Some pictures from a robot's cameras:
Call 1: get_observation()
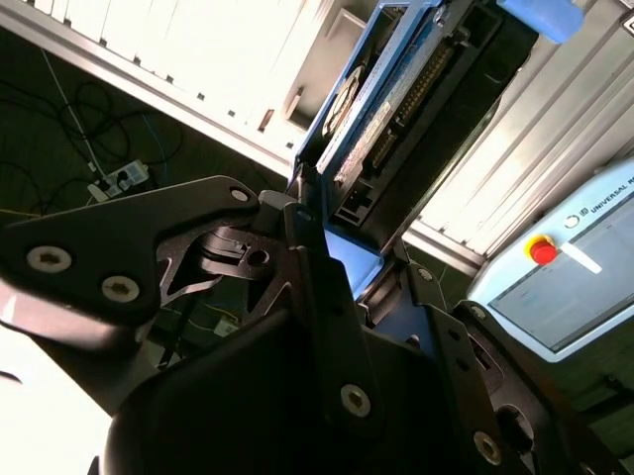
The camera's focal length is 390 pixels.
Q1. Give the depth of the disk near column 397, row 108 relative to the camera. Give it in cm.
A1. I'd estimate 11.9 cm.

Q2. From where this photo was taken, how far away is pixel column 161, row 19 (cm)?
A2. 42.1 cm.

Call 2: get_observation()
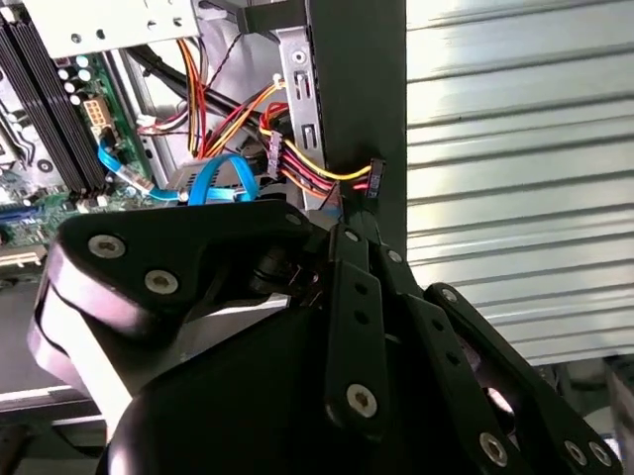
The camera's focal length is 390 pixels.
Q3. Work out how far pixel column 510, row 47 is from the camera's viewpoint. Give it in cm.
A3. 31.5 cm, roughly.

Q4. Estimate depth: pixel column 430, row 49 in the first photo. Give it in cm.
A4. Roughly 11.2 cm from the viewpoint.

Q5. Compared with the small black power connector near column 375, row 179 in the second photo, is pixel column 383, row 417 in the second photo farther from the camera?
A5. nope

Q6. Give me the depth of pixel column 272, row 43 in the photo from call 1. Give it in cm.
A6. I'd say 43.1 cm.

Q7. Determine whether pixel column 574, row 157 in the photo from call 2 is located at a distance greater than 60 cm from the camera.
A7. nope

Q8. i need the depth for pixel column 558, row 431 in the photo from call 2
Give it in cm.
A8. The depth is 8.5 cm.

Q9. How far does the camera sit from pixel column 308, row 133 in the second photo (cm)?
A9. Looks like 16.9 cm.

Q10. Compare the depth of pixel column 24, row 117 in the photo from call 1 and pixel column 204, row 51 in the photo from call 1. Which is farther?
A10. Pixel column 24, row 117 in the photo from call 1, I'd say.

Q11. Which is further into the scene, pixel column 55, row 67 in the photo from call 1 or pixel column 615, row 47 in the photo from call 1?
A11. pixel column 55, row 67 in the photo from call 1

